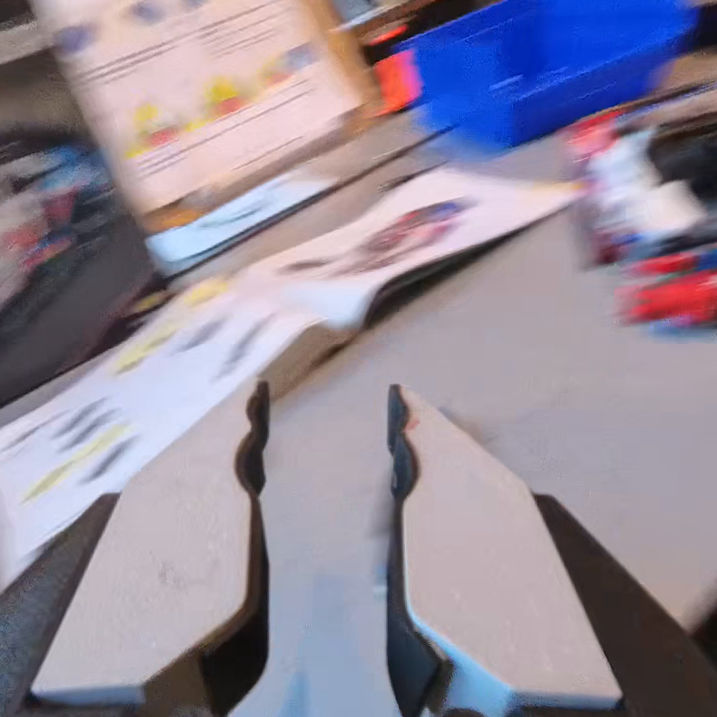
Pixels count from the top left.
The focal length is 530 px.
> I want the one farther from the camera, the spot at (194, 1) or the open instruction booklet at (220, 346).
the spot at (194, 1)
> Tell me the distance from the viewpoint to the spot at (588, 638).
It's 6.6 centimetres away.
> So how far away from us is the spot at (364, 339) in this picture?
40.1 centimetres.
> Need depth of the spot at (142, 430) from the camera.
I'd say 35.2 centimetres.
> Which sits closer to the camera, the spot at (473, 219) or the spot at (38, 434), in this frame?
Going with the spot at (38, 434).
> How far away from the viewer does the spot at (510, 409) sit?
The spot at (510, 409) sits about 29.8 centimetres away.
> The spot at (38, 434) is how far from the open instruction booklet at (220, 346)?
I'd say 16.6 centimetres.
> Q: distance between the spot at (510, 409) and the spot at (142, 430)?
Around 24.2 centimetres, point to point.
